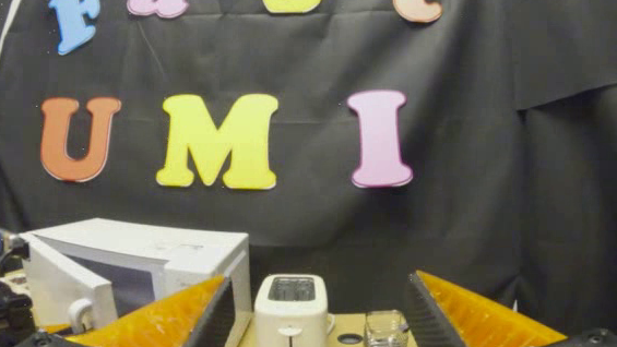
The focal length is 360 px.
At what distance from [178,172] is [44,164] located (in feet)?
1.629

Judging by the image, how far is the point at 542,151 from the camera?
0.788 m

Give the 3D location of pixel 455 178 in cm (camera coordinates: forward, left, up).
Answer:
(92.6, -41.5, -2.2)

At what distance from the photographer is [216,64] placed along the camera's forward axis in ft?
3.232

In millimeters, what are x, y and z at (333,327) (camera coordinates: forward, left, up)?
(763, -60, -421)

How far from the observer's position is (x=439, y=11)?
950 millimetres

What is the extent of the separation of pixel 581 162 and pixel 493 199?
0.297m

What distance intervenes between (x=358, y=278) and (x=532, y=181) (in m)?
0.568

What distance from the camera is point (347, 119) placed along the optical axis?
3.145 feet

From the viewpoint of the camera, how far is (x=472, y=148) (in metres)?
0.917

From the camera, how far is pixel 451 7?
3.087ft

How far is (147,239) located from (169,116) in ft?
1.586

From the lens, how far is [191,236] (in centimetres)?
73.0

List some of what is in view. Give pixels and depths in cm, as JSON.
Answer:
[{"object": "toaster", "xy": [292, 322], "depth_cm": 53.5}]

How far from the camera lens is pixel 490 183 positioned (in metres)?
0.894
